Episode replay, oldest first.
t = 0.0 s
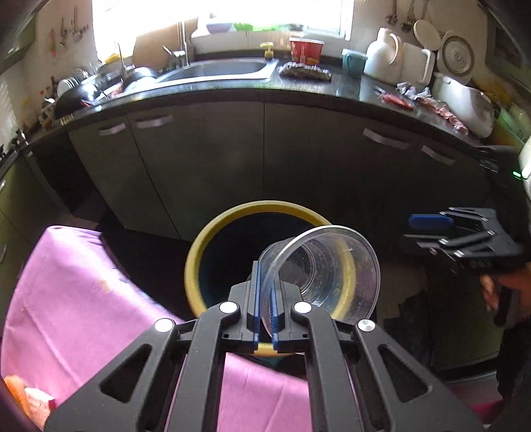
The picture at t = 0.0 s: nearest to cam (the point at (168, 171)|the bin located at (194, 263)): bin located at (194, 263)
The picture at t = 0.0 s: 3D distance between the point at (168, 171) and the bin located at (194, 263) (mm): 476
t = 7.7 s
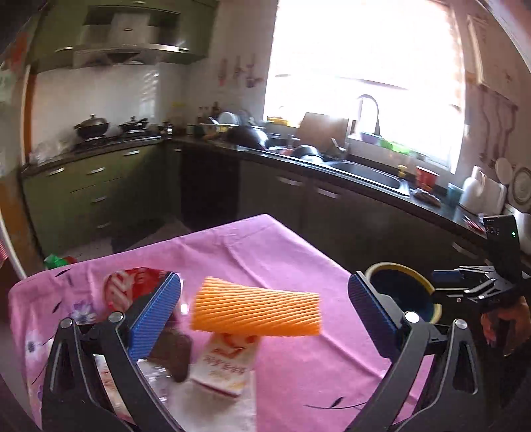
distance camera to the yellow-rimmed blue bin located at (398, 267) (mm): 473
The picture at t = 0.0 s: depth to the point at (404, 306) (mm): 758
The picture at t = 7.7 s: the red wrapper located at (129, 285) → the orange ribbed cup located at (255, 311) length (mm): 163
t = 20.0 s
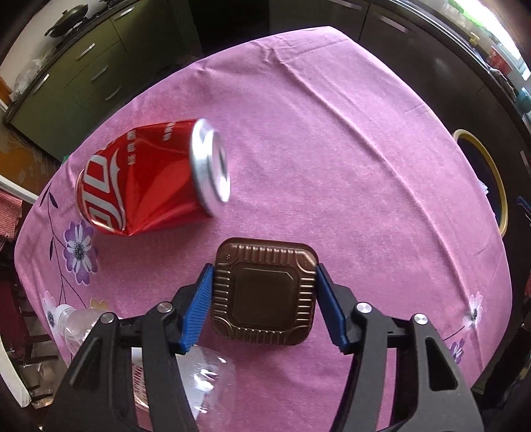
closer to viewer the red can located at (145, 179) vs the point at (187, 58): red can located at (145, 179)
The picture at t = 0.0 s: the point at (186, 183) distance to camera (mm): 659
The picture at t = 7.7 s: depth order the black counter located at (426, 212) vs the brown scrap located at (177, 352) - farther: black counter
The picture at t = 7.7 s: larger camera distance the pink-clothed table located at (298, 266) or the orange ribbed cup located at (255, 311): pink-clothed table
